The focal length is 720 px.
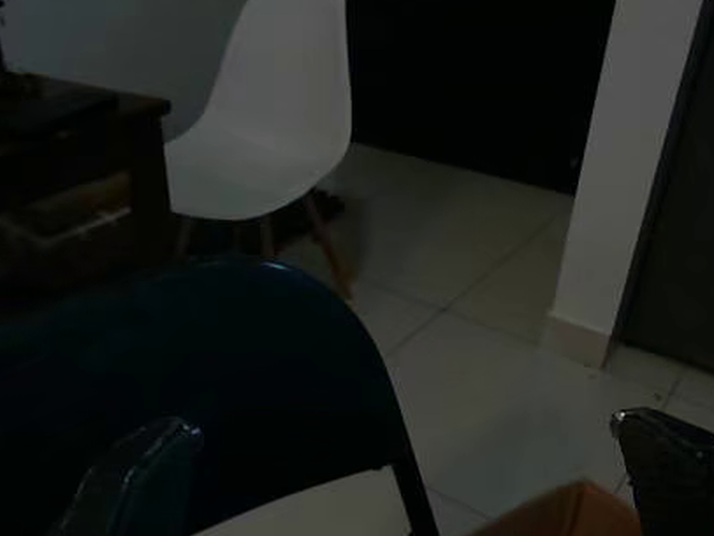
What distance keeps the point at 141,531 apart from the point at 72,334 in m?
0.378

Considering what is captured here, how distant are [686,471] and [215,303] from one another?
0.409m

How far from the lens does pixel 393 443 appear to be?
0.531 meters

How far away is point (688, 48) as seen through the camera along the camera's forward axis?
1290 mm

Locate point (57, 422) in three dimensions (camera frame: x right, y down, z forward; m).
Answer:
(-0.180, 0.093, 0.415)

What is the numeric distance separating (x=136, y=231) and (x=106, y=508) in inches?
36.89

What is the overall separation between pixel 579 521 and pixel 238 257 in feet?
1.027

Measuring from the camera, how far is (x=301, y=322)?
50.0 centimetres

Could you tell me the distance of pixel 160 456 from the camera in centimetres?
9.0

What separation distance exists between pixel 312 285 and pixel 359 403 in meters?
0.093

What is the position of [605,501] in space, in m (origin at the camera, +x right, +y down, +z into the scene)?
(0.176, 0.165, 0.495)

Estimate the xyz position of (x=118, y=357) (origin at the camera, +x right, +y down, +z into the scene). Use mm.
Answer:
(-149, 56, 438)

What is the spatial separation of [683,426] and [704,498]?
0.053 feet

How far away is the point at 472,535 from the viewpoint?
46.0 cm

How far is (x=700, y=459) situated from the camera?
8.5 cm

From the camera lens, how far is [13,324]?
0.418m

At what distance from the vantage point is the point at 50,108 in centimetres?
87.4

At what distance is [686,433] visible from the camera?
9.5 centimetres
